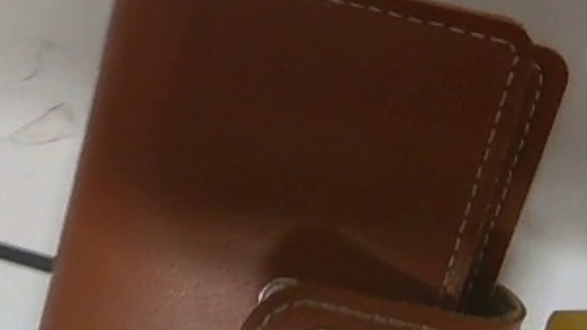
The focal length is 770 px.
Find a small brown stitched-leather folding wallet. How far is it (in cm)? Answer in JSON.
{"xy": [278, 311], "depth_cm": 11.6}
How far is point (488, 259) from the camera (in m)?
0.121
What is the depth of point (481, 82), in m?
0.114
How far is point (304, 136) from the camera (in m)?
0.121
